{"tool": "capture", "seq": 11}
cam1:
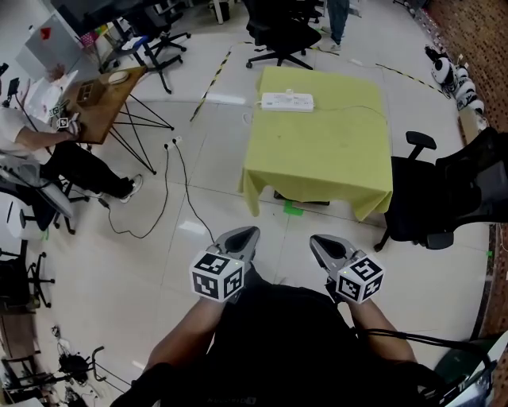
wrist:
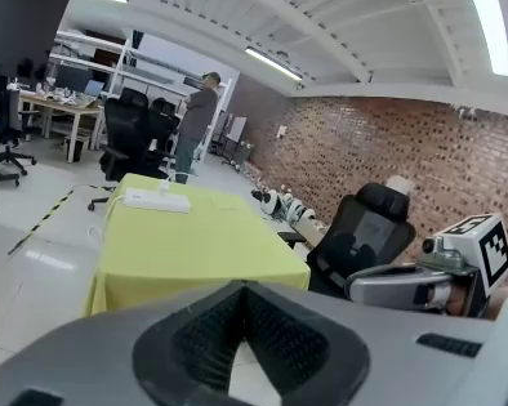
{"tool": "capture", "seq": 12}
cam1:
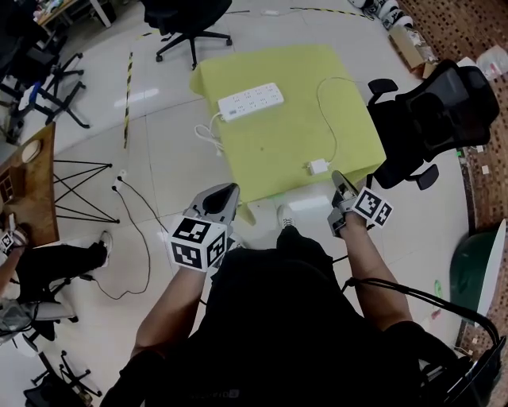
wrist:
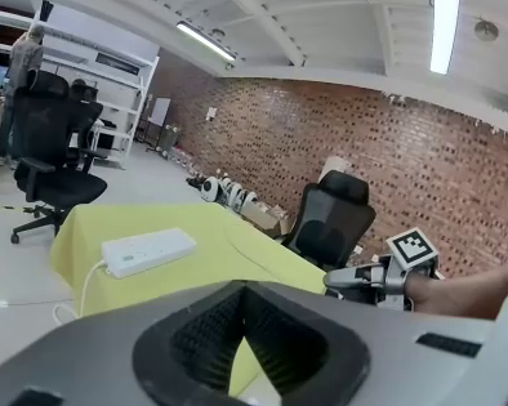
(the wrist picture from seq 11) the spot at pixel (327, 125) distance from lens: 3.31 metres
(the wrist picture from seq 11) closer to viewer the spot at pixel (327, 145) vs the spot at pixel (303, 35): the spot at pixel (303, 35)
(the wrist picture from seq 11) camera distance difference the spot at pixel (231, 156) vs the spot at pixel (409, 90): 4.12 metres
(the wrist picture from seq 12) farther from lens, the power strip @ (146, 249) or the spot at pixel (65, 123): the spot at pixel (65, 123)
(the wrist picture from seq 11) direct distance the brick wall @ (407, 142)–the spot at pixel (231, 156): 4.96 metres
